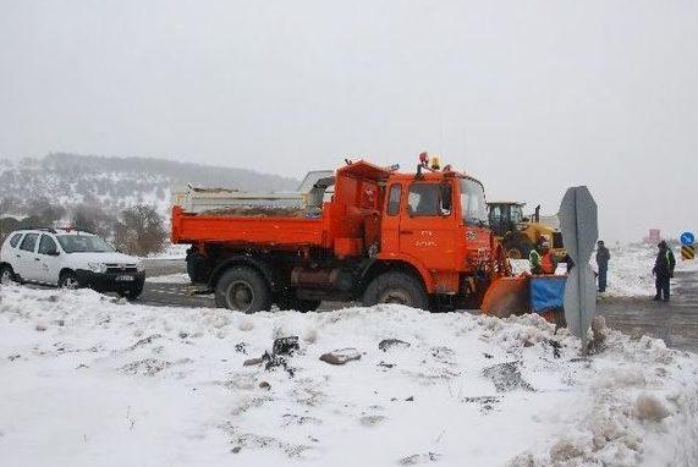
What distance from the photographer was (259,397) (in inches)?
179

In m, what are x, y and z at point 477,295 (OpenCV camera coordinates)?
(2.09, 1.01, 9.68)

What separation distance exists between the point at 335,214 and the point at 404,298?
181 centimetres

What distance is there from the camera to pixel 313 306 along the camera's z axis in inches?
476

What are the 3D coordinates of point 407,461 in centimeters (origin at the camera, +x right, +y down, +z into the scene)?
(35, 136, 355)

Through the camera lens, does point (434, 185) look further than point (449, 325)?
Yes

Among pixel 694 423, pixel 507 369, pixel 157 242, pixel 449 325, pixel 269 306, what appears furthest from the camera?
pixel 157 242

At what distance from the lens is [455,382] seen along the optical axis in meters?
5.13

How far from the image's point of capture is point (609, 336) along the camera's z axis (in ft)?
22.8

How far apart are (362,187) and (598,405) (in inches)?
288

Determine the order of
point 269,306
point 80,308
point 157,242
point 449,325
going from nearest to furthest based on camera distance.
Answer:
point 449,325
point 80,308
point 269,306
point 157,242

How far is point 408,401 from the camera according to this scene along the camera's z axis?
15.2 ft

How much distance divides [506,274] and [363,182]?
3025 mm

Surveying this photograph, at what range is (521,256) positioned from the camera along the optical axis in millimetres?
25847

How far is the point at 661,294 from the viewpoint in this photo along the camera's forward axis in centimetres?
1784

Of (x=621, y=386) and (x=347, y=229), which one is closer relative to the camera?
(x=621, y=386)

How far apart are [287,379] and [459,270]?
16.2ft

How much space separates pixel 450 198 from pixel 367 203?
1.98 meters

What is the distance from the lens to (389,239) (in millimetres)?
9810

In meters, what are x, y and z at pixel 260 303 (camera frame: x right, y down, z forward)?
(-1.58, 1.26, 10.66)

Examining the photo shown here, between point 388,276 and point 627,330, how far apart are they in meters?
4.94

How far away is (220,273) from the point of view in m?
11.1

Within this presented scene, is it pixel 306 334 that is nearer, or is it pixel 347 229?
pixel 306 334
